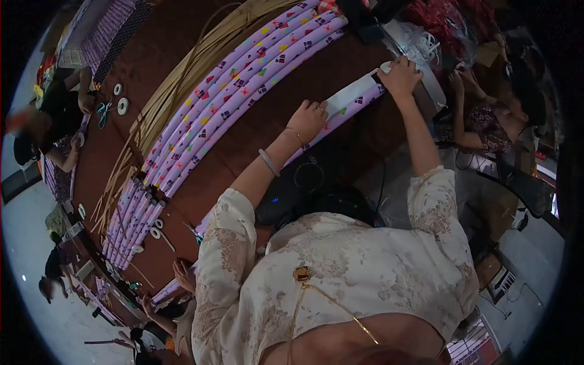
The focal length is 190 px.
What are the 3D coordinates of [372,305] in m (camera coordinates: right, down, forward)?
(0.091, 0.126, 0.151)

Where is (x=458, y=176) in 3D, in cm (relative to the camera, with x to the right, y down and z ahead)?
(180.8, -10.1, 132.0)

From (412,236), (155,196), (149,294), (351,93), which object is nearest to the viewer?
(412,236)

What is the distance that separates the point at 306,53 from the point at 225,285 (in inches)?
19.82

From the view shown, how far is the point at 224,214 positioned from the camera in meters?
0.291

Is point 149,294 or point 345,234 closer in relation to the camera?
point 345,234

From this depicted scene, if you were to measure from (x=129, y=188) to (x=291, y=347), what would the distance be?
0.705 m

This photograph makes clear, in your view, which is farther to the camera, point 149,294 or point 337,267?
point 149,294

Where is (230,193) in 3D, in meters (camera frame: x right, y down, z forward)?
(-0.098, 0.014, 0.320)

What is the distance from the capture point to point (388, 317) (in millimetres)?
133

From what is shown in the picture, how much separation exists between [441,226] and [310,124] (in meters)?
0.322

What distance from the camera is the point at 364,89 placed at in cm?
41.2

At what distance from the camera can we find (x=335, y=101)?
435mm

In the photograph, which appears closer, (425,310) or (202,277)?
(425,310)

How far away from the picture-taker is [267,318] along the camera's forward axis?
0.176m

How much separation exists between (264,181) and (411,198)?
295 mm

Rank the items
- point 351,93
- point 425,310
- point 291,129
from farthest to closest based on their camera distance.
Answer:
point 351,93 > point 291,129 > point 425,310

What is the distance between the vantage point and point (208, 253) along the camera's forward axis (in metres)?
0.256

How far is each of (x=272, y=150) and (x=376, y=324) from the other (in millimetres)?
333

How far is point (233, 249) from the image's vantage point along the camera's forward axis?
0.895 feet

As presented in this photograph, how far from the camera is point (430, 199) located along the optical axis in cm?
24.6

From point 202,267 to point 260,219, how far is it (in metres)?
0.274

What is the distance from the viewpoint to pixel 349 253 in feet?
0.744
